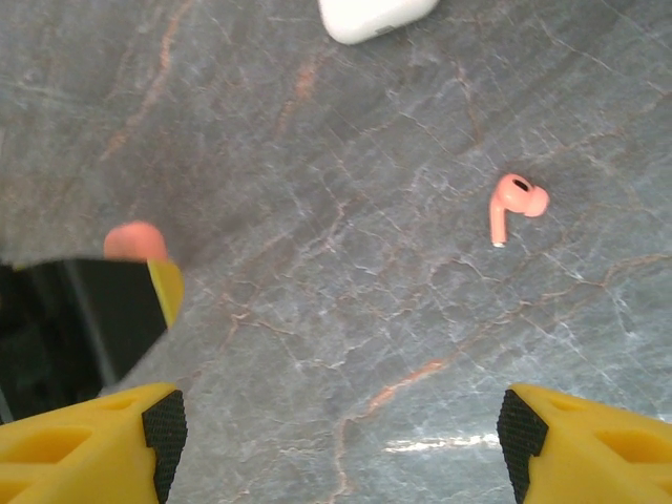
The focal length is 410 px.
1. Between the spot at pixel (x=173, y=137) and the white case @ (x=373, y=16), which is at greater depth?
the spot at pixel (x=173, y=137)
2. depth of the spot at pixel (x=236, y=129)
25.2 centimeters
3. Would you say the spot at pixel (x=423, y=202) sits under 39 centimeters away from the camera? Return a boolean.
true
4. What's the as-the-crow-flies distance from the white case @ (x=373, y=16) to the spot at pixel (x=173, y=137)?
15.8 centimeters
